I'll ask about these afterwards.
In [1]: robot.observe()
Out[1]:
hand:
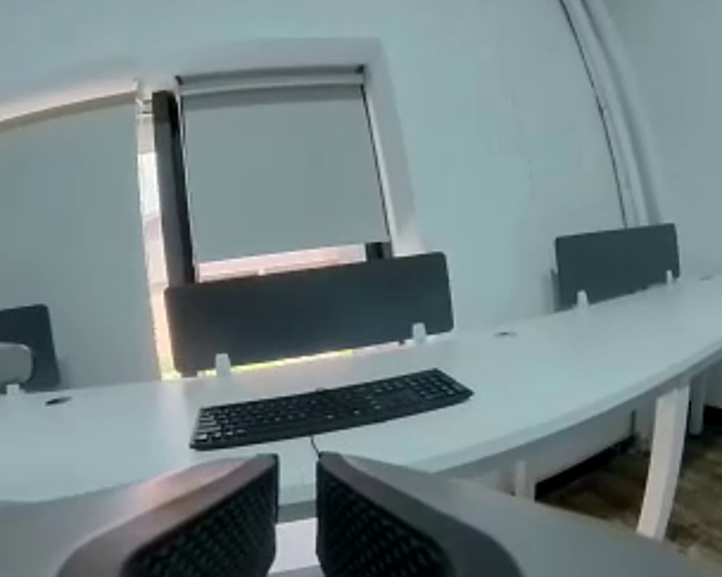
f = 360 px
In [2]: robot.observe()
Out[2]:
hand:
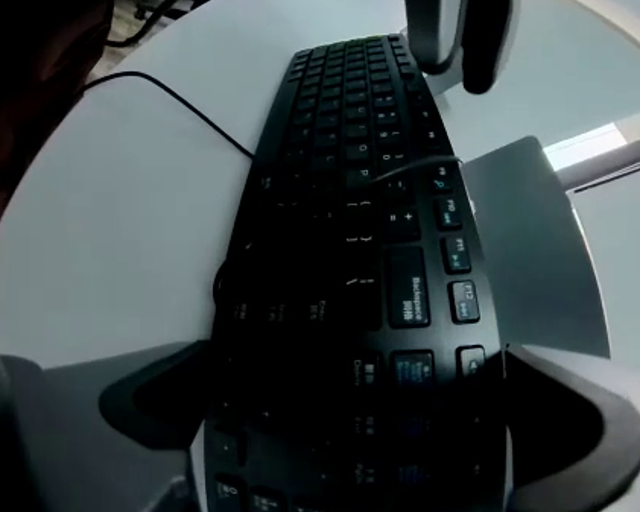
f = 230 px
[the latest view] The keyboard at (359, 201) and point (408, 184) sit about 0.1 feet from each other.
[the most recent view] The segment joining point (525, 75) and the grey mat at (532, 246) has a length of 2.5 feet.
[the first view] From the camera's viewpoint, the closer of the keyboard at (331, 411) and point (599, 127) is the keyboard at (331, 411).
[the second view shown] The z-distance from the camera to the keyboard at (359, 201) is 0.4 feet.
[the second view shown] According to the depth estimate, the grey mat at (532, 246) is 1.1 feet from the camera.
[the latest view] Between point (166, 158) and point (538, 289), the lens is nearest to point (166, 158).
